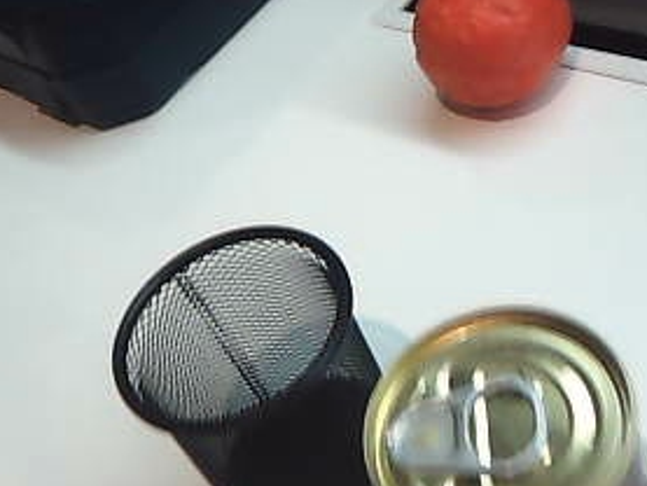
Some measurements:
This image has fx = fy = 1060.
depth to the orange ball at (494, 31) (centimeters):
50
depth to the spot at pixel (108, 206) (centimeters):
61
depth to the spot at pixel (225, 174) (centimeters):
59
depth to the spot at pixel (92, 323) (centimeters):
55
